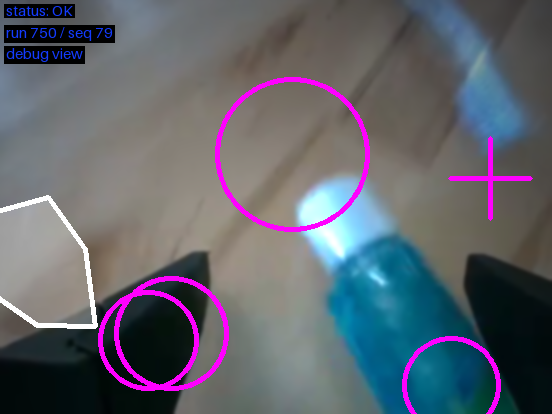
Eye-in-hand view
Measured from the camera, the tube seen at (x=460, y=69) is 18.5 cm away.
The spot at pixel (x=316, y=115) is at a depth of 16.1 cm.
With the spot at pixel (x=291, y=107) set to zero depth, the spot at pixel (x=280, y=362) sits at -5.1 cm.
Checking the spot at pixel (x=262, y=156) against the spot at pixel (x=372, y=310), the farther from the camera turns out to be the spot at pixel (x=262, y=156).
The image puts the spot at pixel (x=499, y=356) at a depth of 8.7 cm.
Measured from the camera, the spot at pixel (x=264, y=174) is 14.4 cm away.
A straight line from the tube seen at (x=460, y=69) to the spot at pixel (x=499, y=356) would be 14.4 cm long.
